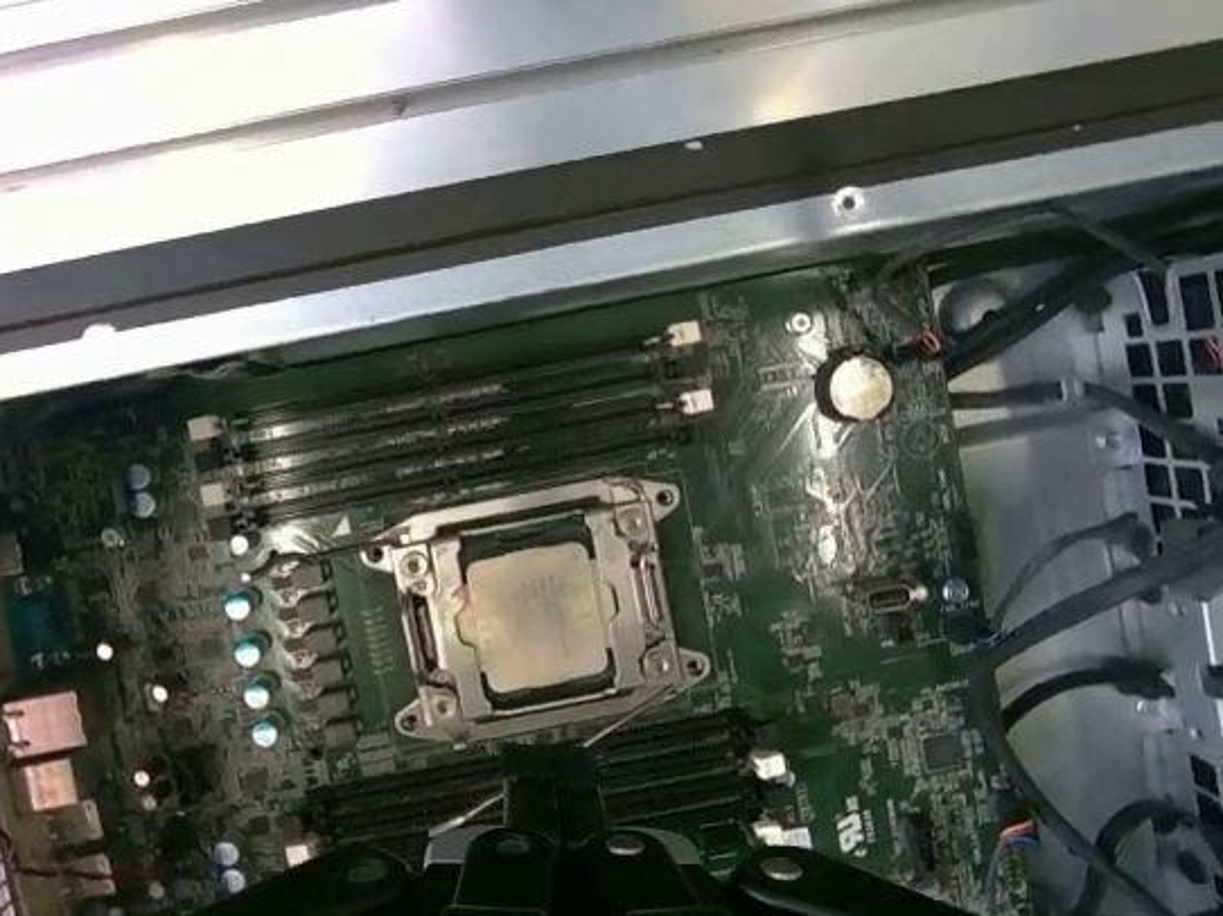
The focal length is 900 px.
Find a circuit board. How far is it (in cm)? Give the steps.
Position in the image: (283, 691)
Edge pixels: (11, 619), (976, 587)
Size in pixels = √((976 − 11)² + (619 − 587)²) = 966 px
Actual size ≈ 31.3 cm
Distance = focal length × actual size ÷ size in pixels = 900 × 31.3 ÷ 966 = 29.2 cm
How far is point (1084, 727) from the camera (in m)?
0.310
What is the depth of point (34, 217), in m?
0.313
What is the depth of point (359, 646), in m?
0.294
